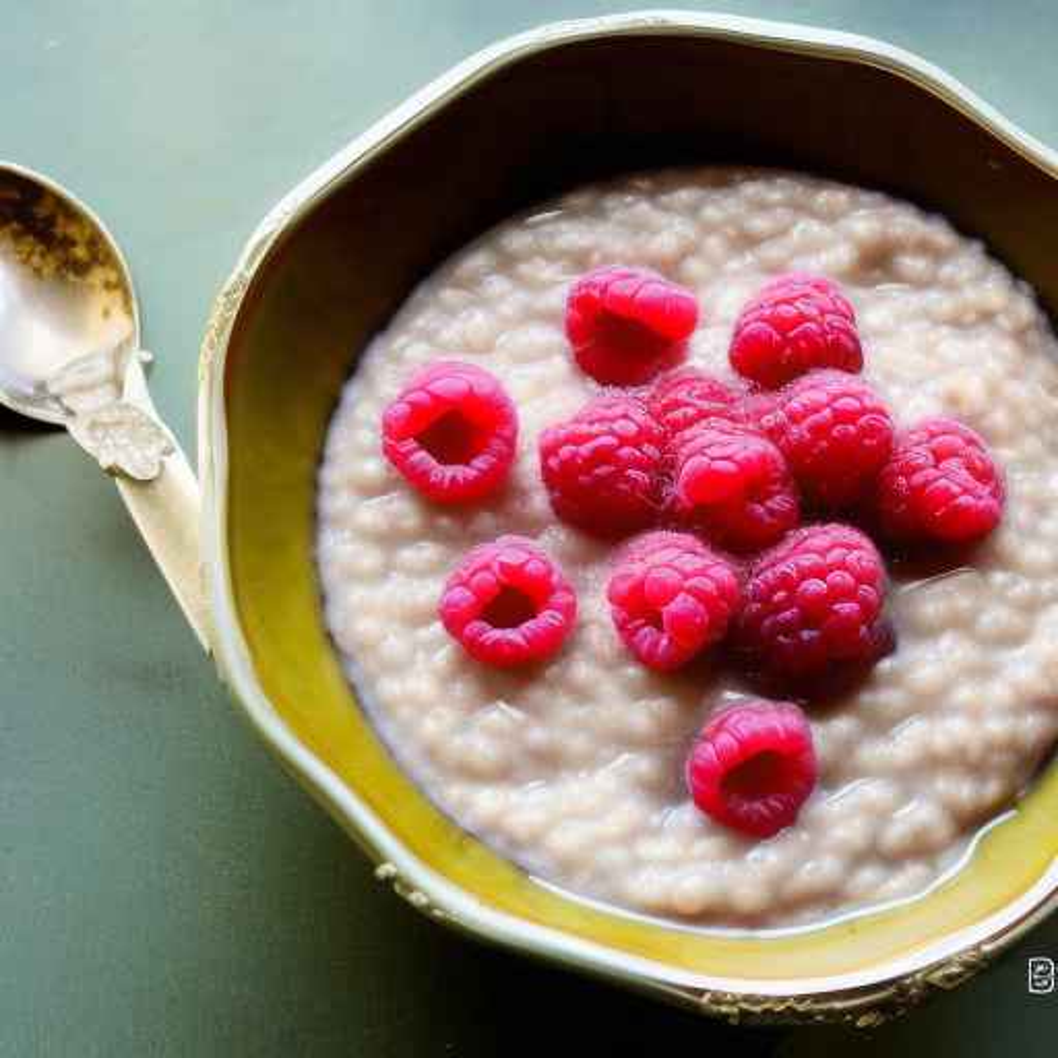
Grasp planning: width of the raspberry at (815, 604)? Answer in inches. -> 0.8 inches
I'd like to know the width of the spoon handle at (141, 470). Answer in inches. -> Something like 0.4 inches.
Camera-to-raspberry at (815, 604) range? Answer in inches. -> Depth: 11.5 inches.
